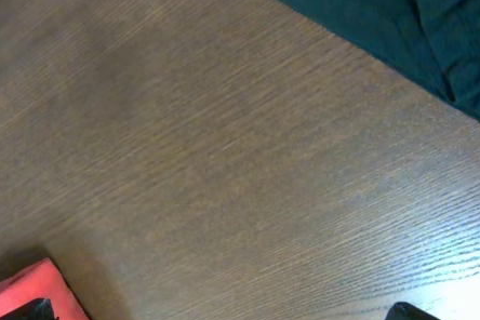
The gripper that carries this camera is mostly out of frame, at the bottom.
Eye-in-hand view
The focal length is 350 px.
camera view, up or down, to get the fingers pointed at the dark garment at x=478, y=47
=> Up.
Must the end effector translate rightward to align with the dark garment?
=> Yep.
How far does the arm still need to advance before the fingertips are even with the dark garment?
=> Approx. 0.171 metres.
